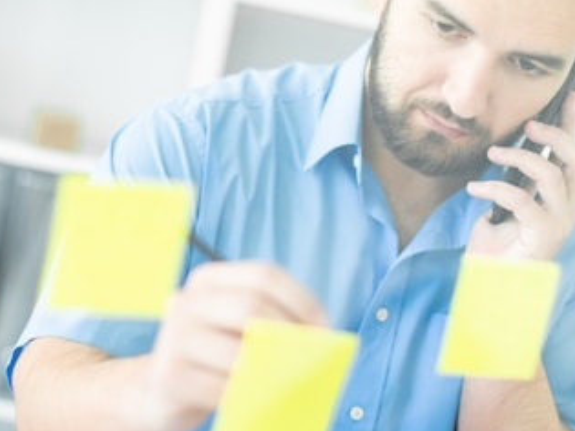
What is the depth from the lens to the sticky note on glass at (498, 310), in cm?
79.4
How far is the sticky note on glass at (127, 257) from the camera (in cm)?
70.9
